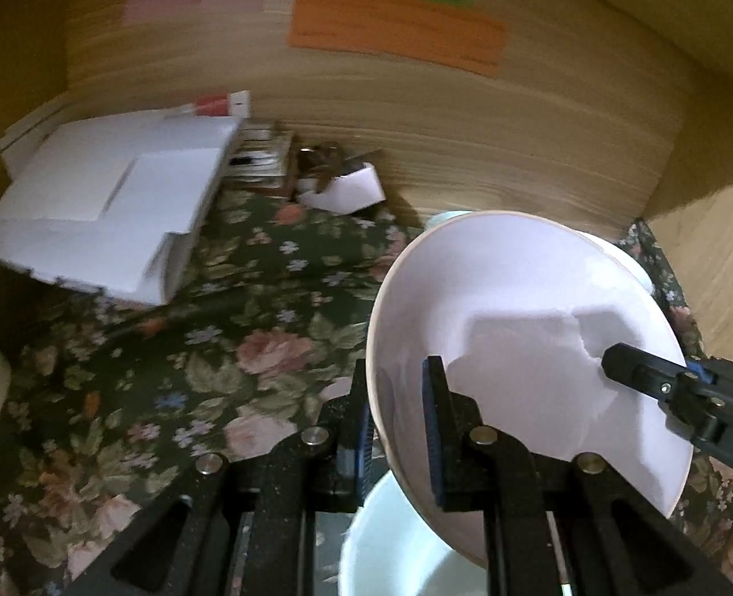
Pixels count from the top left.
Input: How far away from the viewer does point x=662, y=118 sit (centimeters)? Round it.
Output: 29
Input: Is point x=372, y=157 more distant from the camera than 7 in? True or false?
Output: true
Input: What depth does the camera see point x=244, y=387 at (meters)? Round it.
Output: 0.24
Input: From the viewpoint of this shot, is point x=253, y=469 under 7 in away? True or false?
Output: true
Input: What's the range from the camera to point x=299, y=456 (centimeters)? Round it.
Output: 7
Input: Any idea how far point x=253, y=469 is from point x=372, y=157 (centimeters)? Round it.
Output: 33
